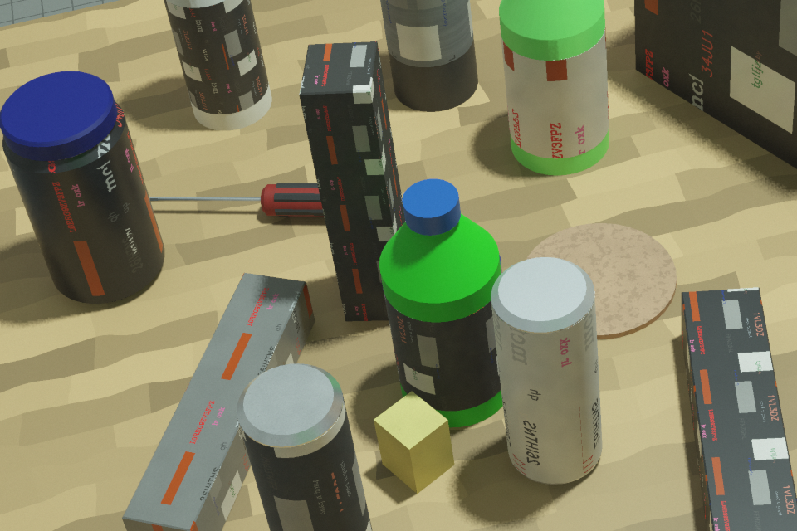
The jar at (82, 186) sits 39.5 inches from the camera.
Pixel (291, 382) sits 32.9 inches from the camera.
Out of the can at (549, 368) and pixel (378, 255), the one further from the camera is pixel (378, 255).
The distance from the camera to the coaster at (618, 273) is 41.0 inches.
